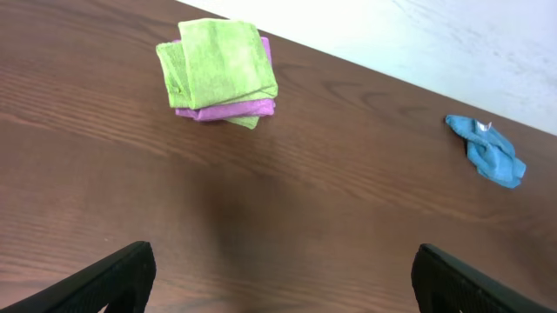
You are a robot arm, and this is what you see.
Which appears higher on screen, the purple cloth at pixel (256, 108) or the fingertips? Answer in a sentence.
The purple cloth at pixel (256, 108) is higher in the frame.
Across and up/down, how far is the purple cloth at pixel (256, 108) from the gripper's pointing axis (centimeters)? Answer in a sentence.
In gripper coordinates, pointing the fingers straight at the purple cloth at pixel (256, 108) calls for a shift of 3.8 centimeters left and 5.5 centimeters down.
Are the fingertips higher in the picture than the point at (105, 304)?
Yes.
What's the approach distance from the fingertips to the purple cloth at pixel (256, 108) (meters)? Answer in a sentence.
For the fingertips to be even with the purple cloth at pixel (256, 108), the arm must advance 0.362 meters.
